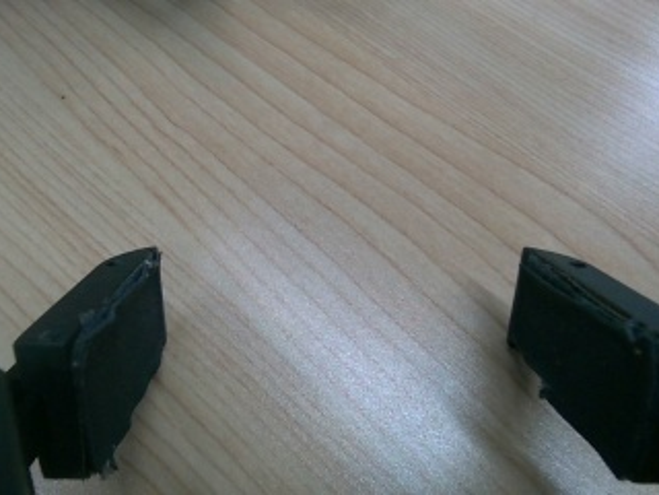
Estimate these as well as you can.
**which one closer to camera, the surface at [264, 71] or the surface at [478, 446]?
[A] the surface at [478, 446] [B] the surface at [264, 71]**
A

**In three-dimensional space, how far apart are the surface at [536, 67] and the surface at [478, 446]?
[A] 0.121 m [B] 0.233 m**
A

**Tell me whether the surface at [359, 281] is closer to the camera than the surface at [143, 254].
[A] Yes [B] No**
B

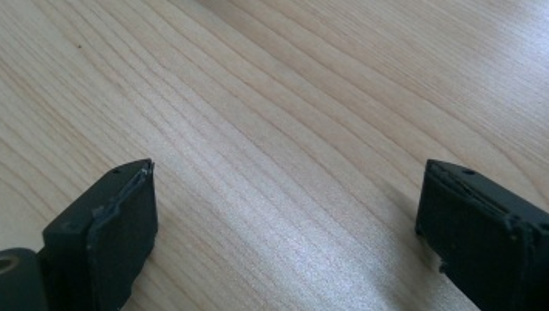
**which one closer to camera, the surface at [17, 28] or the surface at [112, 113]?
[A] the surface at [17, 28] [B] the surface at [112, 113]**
B

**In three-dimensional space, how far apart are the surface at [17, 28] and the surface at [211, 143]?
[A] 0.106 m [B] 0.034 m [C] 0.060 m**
A

